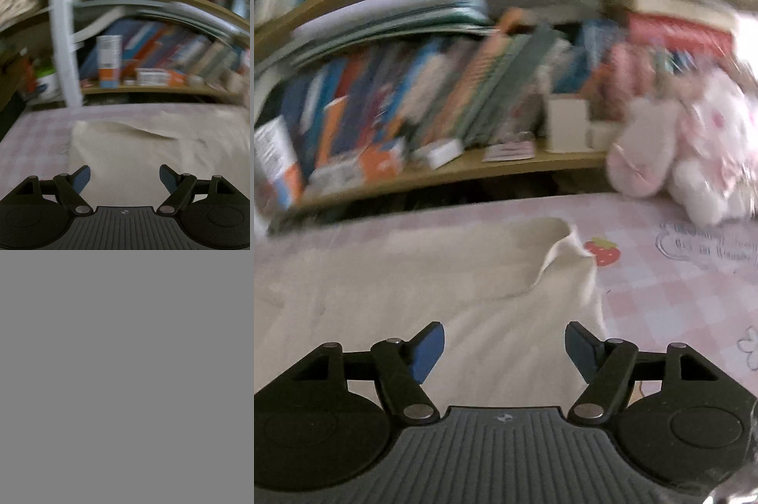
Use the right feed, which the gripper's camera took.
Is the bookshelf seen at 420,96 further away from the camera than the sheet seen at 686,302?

Yes

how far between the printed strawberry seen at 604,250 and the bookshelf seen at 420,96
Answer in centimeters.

Approx. 32.4 cm

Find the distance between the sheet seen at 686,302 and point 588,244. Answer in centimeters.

Approx. 10.8 cm

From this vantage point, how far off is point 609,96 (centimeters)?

Approx. 33.2 cm

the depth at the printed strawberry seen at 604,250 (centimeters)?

Approx. 26.2 cm

